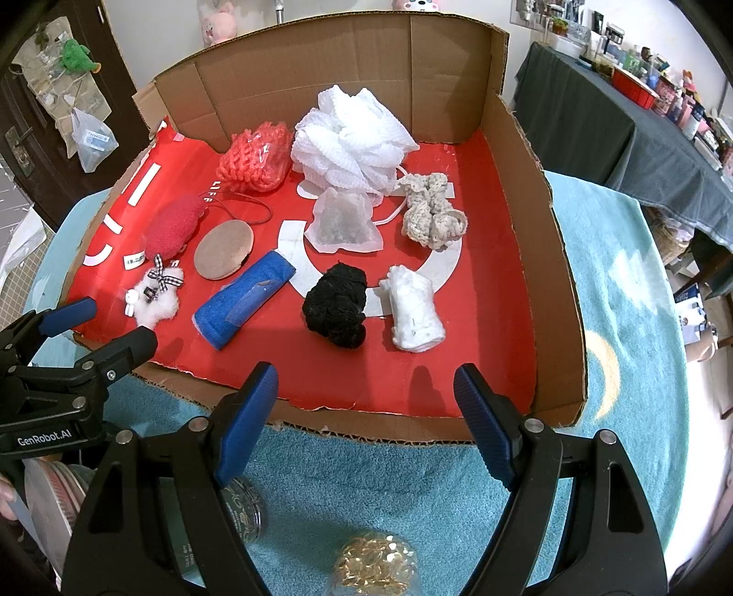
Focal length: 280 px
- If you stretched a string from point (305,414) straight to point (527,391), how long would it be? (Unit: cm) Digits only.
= 11.1
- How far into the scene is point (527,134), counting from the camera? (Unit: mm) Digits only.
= 790
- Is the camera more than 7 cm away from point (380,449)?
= Yes
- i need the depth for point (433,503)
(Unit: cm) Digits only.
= 12.0
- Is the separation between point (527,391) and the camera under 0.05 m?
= No
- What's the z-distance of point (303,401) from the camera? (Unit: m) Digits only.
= 0.147
